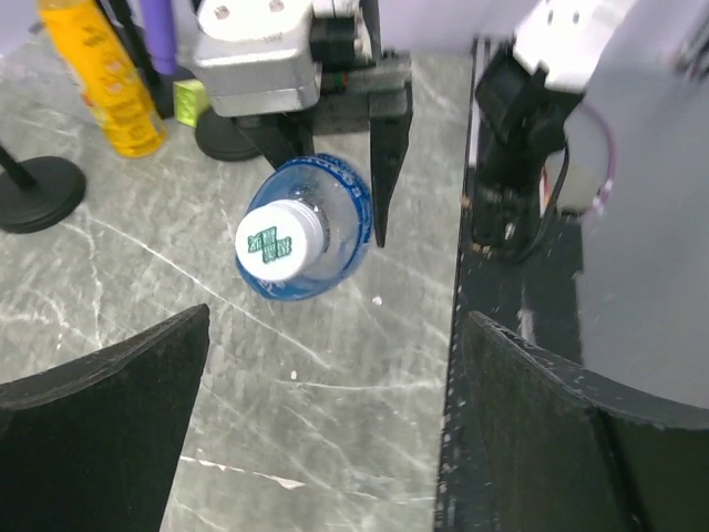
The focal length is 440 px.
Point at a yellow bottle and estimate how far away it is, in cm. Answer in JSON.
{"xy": [114, 93], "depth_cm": 46.5}
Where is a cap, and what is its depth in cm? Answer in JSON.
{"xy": [279, 238], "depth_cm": 16.3}
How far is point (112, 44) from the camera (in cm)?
44.1
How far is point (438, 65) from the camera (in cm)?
62.6
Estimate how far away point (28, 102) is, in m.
0.600
